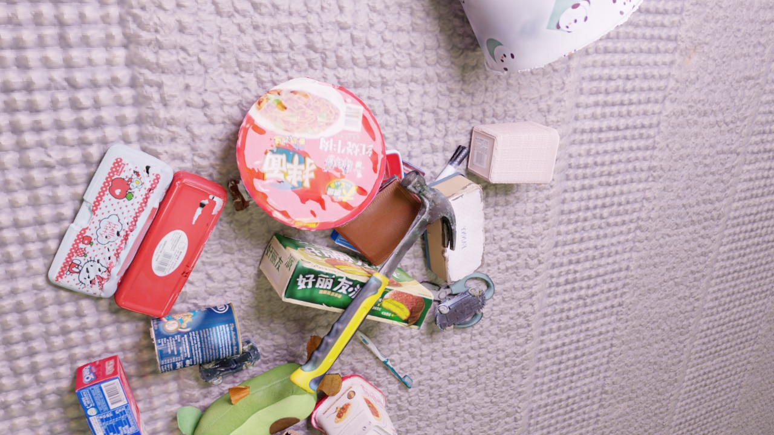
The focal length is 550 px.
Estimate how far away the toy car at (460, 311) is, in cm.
97.1
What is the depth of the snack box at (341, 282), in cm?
82.2
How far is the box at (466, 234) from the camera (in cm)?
89.4
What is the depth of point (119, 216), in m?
0.69
